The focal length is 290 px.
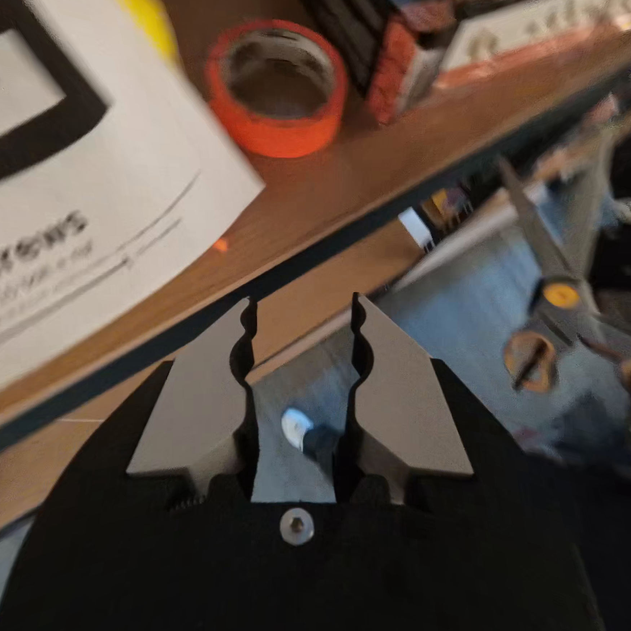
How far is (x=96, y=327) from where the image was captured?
0.440 ft

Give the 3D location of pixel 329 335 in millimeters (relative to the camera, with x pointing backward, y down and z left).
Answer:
(-1409, 95, -63)

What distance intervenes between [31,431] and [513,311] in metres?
1.864

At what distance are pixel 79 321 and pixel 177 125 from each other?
0.099m

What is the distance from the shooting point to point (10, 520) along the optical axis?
1.763 ft

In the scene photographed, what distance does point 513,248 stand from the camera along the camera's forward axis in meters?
1.679

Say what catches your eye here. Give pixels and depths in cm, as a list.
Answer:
- shelf [334,187]: 22.0 cm
- white printed sheet [83,158]: 13.6 cm

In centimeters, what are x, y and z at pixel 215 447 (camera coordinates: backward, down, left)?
(-6.5, 3.0, 2.3)

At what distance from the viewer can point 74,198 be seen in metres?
0.135

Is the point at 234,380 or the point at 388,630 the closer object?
the point at 388,630

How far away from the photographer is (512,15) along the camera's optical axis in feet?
0.626

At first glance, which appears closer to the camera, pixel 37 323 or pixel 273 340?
pixel 37 323

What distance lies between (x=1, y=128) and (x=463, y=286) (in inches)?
67.67

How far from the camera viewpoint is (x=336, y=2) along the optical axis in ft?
0.728

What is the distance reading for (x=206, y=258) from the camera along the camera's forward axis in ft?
0.631

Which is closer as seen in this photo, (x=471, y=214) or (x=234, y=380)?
(x=234, y=380)

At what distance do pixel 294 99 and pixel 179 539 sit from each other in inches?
11.03

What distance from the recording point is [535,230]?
0.628 feet
